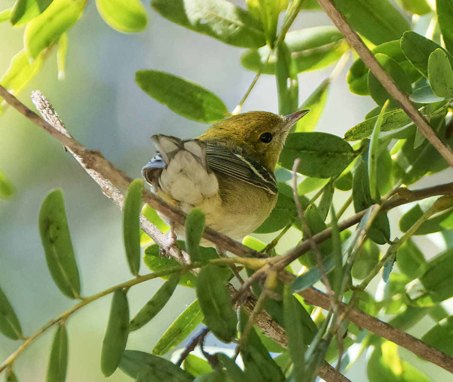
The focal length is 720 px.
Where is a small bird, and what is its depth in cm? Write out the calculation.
Pixel: (223, 171)
Edge pixels: (163, 198), (307, 111)
Span in pixels = √((307 − 163)² + (198 − 111)²) = 168 px
True span ≈ 7.8 cm
Distance from the camera = focal length × true span ÷ span in pixels = 720 × 7.8 ÷ 168 = 33.4 cm
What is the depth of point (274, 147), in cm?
39.9
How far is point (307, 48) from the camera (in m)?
0.301
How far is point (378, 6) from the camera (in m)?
0.267
